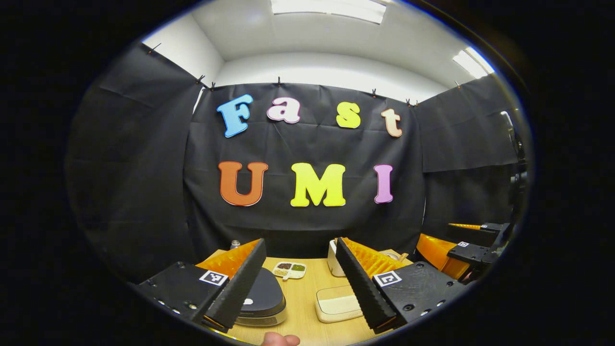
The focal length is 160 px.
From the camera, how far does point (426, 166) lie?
890mm

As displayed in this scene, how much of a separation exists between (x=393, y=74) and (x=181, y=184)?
225.1cm

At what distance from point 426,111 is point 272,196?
1481 mm

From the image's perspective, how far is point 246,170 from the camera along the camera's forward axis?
87.5 cm

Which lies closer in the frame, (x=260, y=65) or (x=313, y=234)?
(x=313, y=234)

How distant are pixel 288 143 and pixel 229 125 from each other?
432mm

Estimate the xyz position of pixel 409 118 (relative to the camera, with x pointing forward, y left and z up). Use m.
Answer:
(0.979, -0.850, 0.536)

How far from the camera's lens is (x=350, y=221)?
906 mm

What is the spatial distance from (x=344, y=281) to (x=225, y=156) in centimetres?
101.2

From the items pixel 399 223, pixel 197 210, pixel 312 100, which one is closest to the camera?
pixel 197 210

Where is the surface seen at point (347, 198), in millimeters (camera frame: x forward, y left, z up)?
(936, -259, -163)

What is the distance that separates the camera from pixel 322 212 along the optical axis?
0.894 metres

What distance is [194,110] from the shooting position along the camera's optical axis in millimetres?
800

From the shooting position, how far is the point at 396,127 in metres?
0.981

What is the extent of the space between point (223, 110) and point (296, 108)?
1.732ft

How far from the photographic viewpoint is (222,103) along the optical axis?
34.92 inches

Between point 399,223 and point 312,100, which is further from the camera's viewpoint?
point 312,100

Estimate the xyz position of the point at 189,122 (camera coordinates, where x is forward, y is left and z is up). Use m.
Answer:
(0.744, 0.789, 0.401)

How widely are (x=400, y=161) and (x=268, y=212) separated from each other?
96.5cm

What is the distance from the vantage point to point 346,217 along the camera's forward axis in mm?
903

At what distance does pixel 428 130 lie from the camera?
2.971ft

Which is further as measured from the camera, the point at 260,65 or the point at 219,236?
the point at 260,65

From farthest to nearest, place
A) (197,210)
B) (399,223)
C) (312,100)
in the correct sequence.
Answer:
(312,100) > (399,223) > (197,210)
